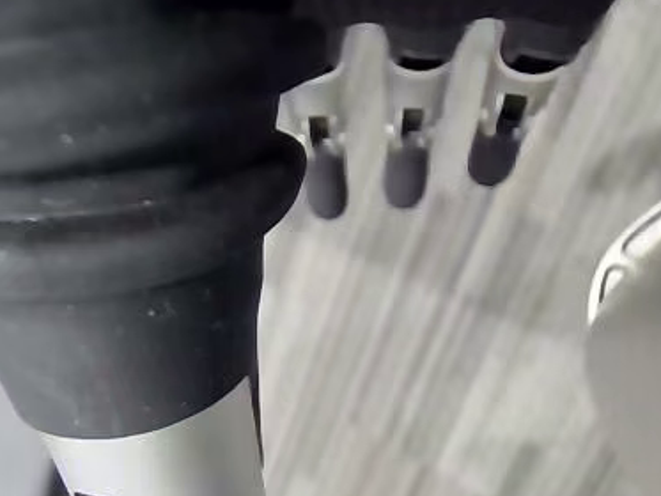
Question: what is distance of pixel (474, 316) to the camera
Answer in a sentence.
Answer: From where the picture was taken, pixel (474, 316) is about 22.2 inches away.

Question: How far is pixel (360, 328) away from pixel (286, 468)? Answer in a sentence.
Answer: Pixel (360, 328) and pixel (286, 468) sit about 9.0 inches from each other.

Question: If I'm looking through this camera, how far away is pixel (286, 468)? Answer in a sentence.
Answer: Pixel (286, 468) lies at roughly 27.5 inches from the camera.

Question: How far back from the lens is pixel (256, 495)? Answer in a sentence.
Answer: The camera is separated from pixel (256, 495) by 2.9 inches.

